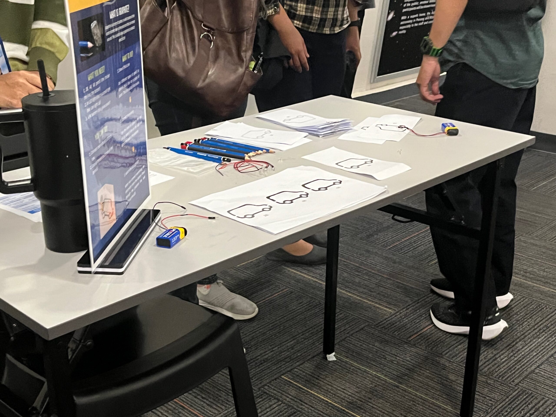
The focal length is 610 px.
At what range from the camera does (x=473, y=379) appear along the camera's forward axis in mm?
1603

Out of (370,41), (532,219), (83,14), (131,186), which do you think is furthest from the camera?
(370,41)

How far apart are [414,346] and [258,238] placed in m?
1.12

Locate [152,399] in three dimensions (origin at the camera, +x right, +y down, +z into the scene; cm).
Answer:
(-19, 29, 94)

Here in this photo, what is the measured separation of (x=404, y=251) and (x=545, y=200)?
98cm

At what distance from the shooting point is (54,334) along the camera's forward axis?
74 cm

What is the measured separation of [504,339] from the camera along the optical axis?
6.42ft

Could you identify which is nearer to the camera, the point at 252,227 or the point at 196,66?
the point at 252,227

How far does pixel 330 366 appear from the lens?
1.83 m

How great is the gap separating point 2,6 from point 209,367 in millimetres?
989

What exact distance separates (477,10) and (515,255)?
1146mm

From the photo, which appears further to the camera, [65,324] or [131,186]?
[131,186]

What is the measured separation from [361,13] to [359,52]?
0.52ft

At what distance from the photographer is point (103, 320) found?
3.74 ft

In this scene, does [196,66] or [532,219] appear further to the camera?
[532,219]

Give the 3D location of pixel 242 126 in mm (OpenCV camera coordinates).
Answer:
(-92, -215, 1601)

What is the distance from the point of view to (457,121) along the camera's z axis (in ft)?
5.44

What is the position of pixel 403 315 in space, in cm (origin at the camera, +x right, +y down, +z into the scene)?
(43, 37, 209)

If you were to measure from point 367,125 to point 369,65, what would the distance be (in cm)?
291

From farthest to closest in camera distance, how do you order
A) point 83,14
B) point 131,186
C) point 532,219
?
point 532,219
point 131,186
point 83,14

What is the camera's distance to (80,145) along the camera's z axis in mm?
764

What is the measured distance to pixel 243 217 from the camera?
106 cm

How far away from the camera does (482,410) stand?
165cm
